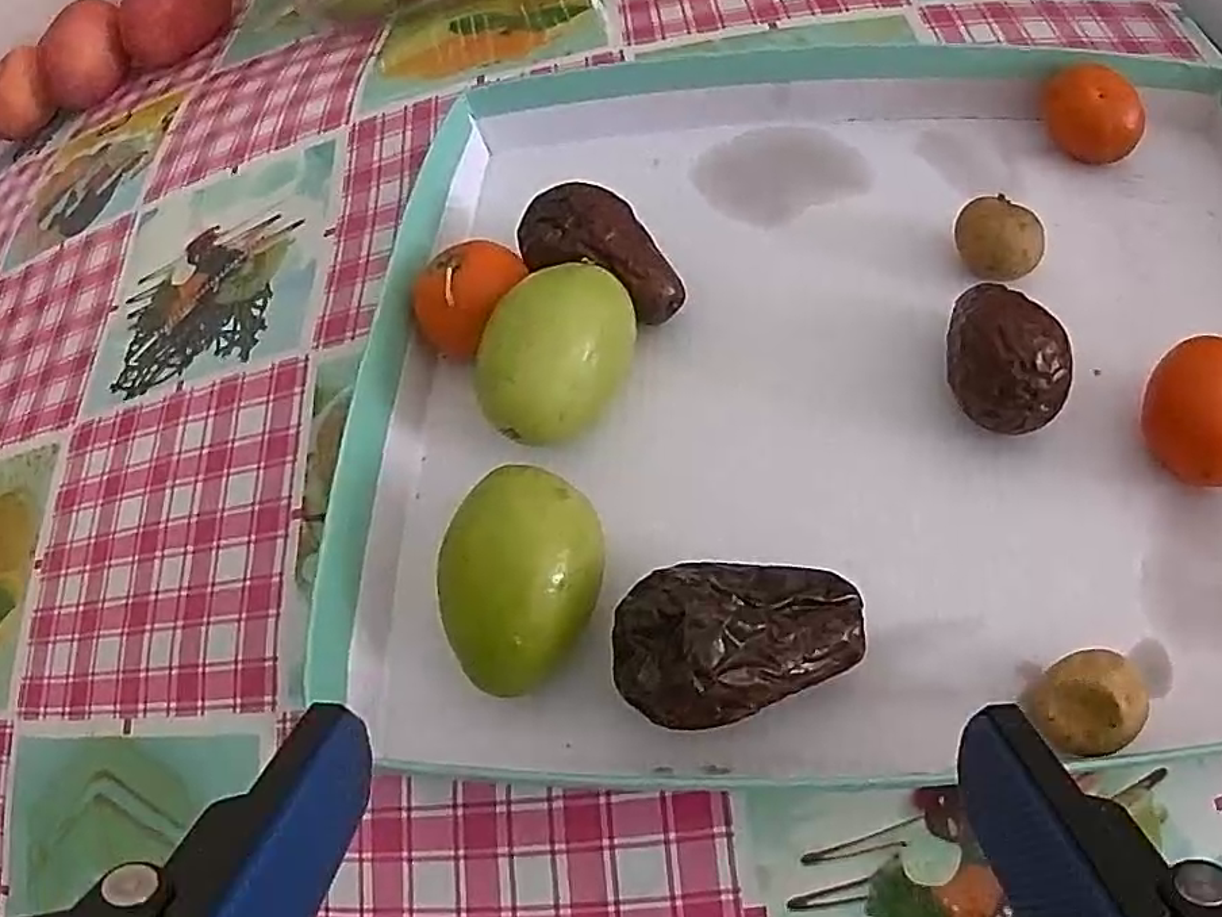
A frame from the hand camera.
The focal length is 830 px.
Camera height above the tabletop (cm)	19.1
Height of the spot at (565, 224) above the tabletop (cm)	3.0
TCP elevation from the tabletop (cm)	6.1
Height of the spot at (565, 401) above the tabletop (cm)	2.6
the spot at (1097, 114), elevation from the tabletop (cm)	2.6
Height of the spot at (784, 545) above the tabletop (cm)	0.0
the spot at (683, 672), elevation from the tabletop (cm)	3.1
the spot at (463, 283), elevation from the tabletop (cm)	3.2
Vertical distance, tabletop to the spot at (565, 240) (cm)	2.8
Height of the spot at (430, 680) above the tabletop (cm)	0.0
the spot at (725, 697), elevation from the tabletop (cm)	2.6
